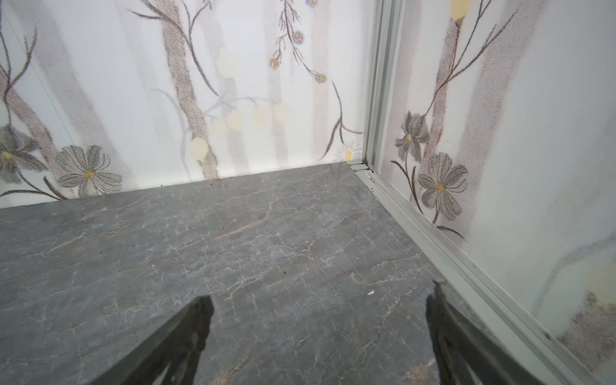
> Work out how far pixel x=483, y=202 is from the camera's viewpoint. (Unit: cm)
29.9 cm
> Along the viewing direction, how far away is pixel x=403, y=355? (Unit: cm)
19.2 cm
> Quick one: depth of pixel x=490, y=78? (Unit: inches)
10.6 in
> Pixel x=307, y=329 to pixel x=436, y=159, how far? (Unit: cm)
31.6 cm
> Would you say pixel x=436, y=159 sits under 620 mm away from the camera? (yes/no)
Yes
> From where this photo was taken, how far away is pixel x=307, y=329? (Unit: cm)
21.1 cm
